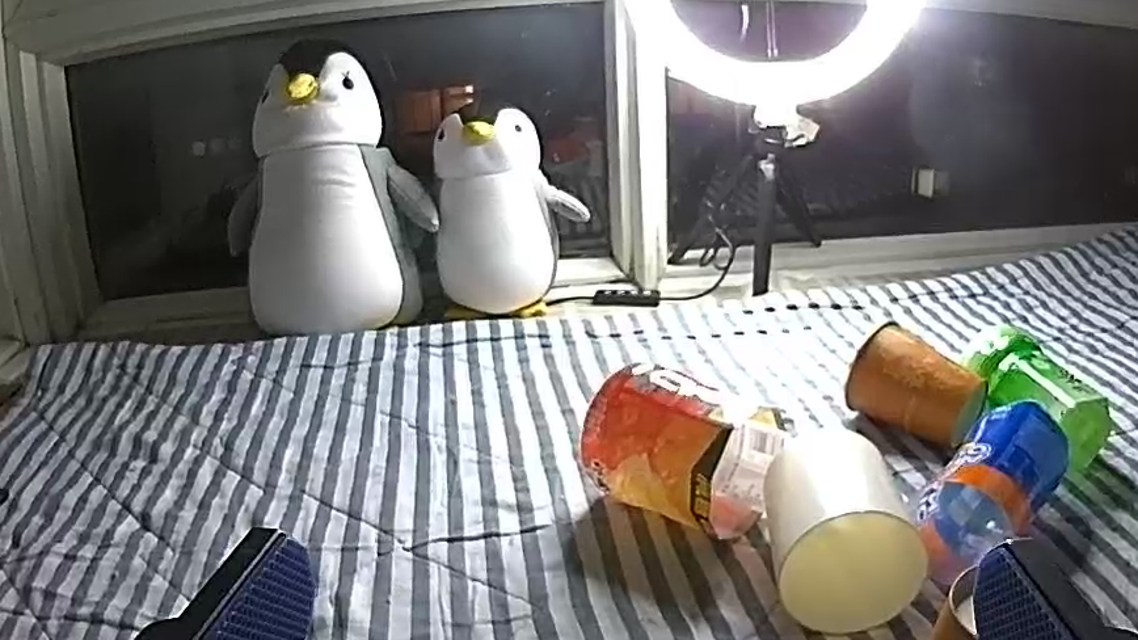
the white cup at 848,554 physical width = 3 inches
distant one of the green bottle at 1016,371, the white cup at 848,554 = the green bottle
